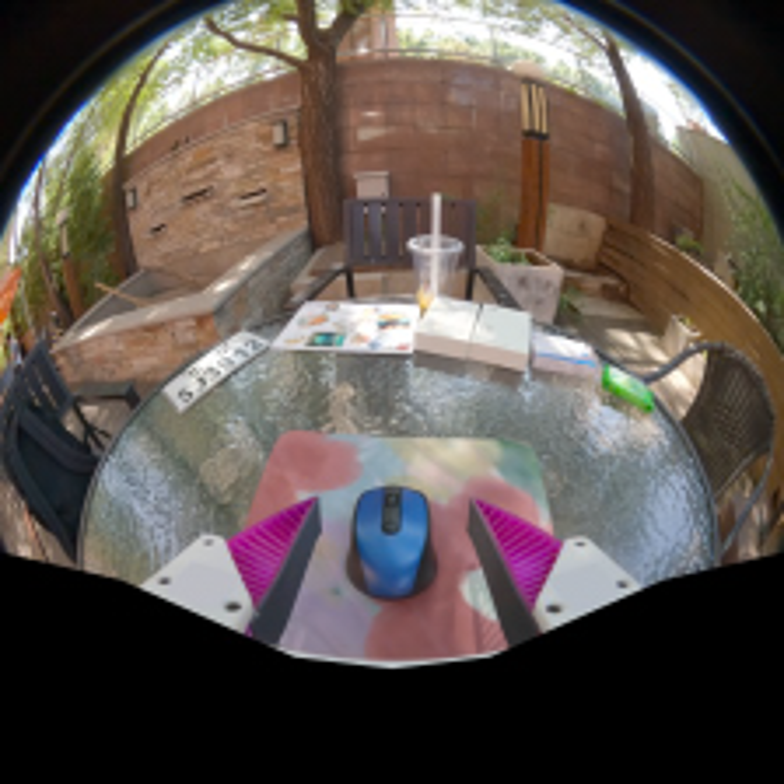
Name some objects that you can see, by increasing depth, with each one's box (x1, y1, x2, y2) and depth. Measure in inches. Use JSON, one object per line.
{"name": "colorful mouse pad", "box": [245, 430, 553, 662], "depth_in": 6.4}
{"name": "blue computer mouse", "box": [346, 486, 438, 598], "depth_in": 7.3}
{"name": "green packet", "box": [602, 364, 654, 413], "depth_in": 12.7}
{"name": "white number plate", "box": [164, 332, 270, 413], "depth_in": 14.2}
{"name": "white box", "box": [532, 332, 602, 378], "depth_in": 14.7}
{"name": "white box", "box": [469, 304, 532, 371], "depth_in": 14.9}
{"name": "white box", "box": [413, 298, 480, 360], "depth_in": 15.3}
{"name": "clear plastic cup", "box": [406, 234, 462, 312], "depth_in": 17.2}
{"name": "black patio chair", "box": [290, 200, 518, 308], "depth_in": 39.3}
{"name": "white planter", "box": [476, 245, 564, 322], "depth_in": 57.0}
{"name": "white box", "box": [354, 172, 388, 200], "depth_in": 96.2}

